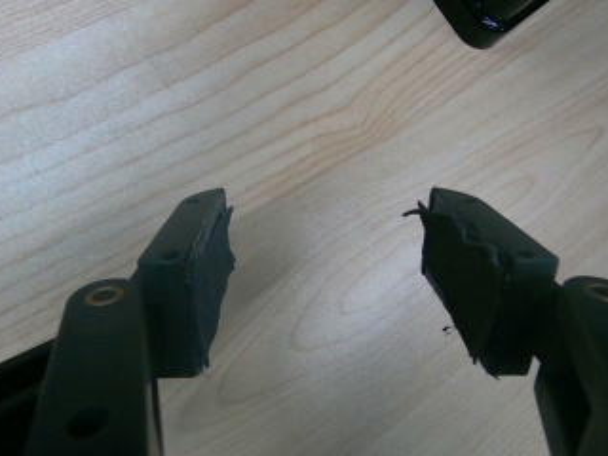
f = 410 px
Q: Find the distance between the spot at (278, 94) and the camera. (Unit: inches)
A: 6.1 inches.
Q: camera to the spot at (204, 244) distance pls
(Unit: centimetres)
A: The spot at (204, 244) sits about 8.6 centimetres away.
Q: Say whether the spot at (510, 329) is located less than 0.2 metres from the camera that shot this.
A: yep
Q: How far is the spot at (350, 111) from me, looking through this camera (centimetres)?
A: I'd estimate 16.1 centimetres.
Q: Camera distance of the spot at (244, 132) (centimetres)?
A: About 14.9 centimetres.
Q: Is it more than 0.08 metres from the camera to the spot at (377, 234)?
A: yep
